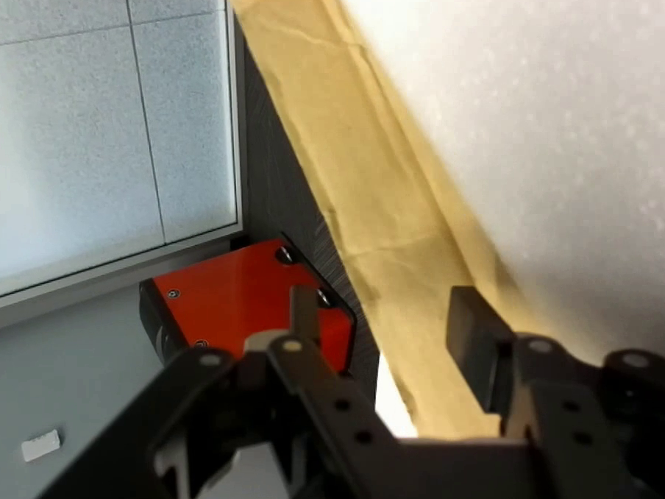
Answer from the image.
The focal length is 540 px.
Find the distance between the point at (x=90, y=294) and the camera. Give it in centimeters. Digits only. 243.7
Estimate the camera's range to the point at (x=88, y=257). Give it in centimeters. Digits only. 240.8
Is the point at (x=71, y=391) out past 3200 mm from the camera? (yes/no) No.
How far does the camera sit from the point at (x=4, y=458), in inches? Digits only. 71.6
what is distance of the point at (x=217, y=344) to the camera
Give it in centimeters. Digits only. 188.3
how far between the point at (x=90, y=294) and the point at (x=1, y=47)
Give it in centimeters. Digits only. 115.9
